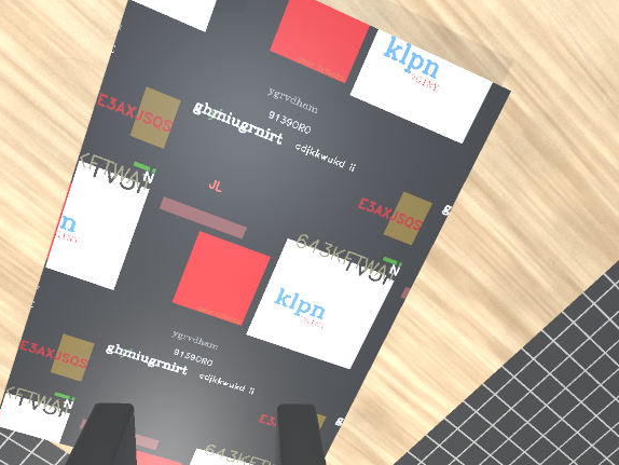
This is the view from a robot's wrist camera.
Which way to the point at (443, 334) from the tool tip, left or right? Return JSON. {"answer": "right"}
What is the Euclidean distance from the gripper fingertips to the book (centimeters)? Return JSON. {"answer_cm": 9.6}
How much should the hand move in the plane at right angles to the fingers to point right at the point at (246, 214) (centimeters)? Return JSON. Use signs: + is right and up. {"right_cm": 0.9, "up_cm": 3.2}
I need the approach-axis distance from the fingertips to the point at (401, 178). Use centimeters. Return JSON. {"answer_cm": 9.2}
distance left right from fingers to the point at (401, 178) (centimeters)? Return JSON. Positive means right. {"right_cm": 7.5}
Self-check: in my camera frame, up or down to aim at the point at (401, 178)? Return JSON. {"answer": "up"}
